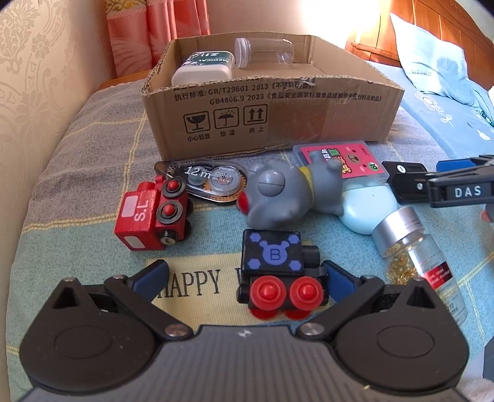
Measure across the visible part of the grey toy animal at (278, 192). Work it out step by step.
True size ≈ 7.4 cm
Edges: (237, 200), (342, 180)
Apparent size = √((342 - 237)² + (200 - 180)²) = 107 px
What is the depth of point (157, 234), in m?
0.148
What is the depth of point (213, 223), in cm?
17.3
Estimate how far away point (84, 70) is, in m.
0.309
